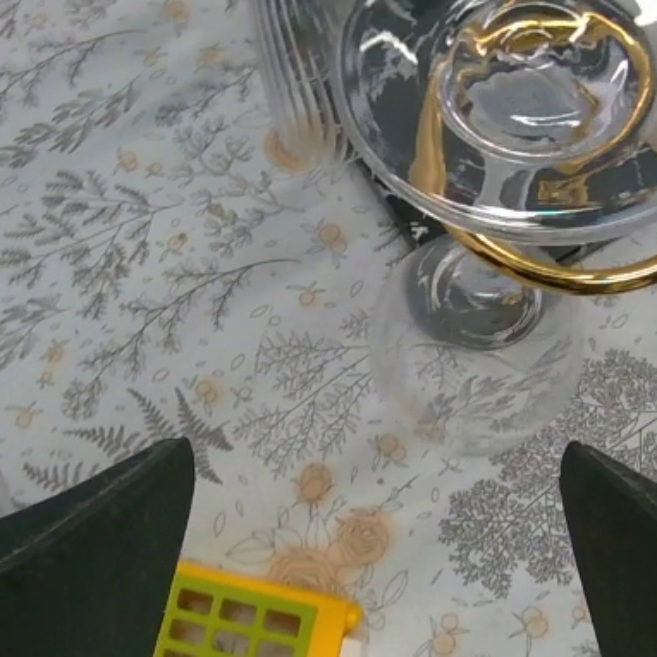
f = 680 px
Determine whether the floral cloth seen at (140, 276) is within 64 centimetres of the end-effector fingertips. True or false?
True.
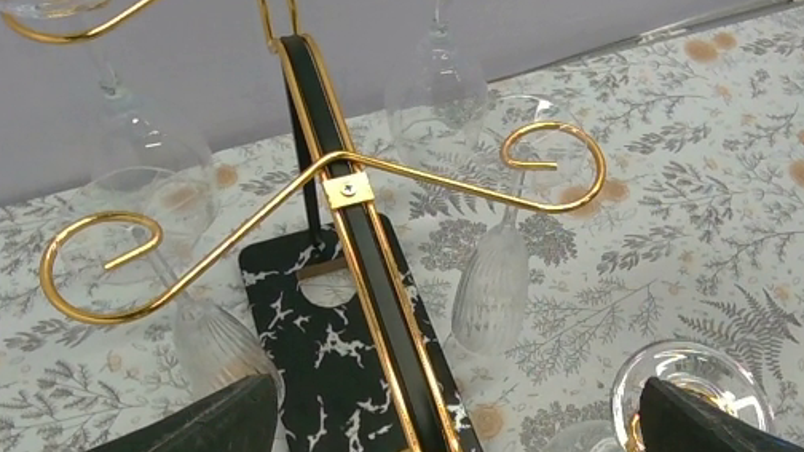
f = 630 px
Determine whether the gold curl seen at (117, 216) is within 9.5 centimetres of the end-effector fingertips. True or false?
False.
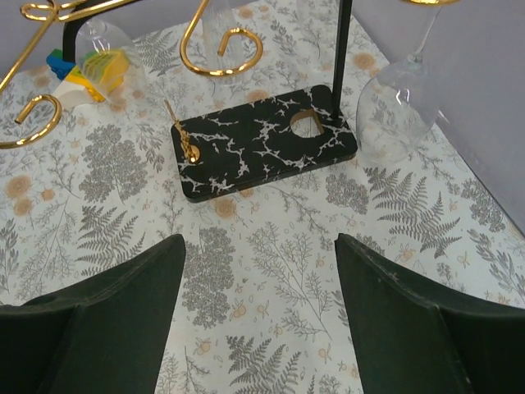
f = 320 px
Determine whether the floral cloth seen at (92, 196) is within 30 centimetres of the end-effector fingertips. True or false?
False.
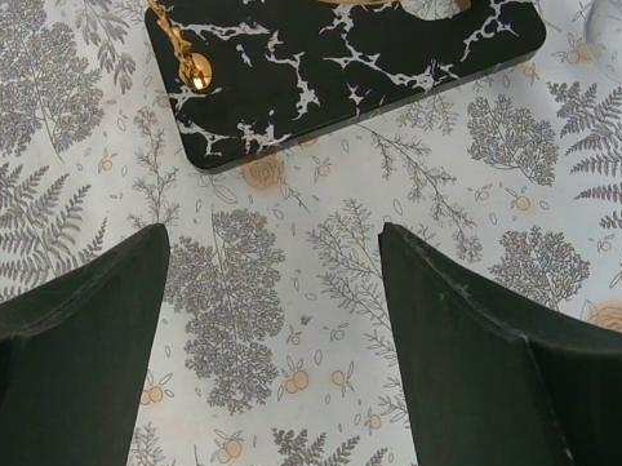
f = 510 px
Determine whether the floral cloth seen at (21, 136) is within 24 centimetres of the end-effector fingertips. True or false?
False.
